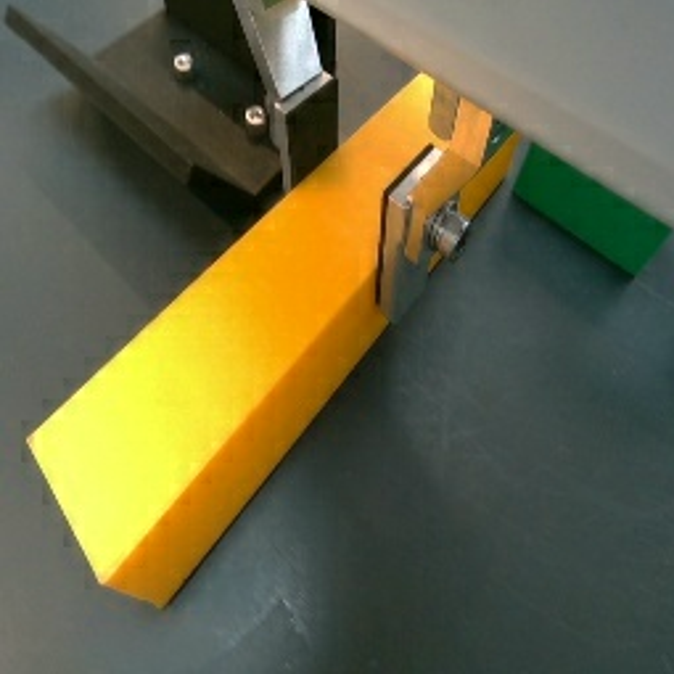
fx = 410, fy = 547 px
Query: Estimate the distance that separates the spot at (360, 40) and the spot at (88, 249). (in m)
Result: 0.174 m
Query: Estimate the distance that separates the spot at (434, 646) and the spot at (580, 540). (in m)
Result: 0.056 m
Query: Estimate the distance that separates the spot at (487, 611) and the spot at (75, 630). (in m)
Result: 0.124 m
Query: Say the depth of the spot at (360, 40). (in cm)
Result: 24.3 cm
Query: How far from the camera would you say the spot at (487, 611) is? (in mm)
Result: 126 mm
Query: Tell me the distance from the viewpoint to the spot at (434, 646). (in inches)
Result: 4.8 in
